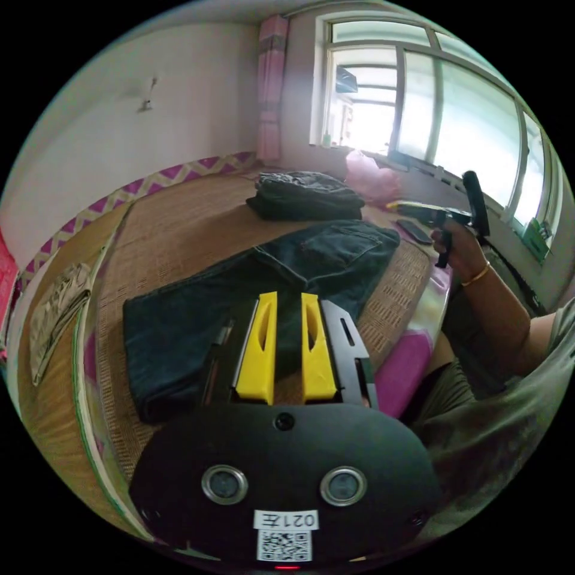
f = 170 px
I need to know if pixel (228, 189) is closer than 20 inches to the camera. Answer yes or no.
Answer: no
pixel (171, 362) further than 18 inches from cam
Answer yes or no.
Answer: no
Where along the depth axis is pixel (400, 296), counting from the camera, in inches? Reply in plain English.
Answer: I'd say 15.4 inches.
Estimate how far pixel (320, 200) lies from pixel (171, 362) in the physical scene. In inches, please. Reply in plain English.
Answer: approx 26.6 inches
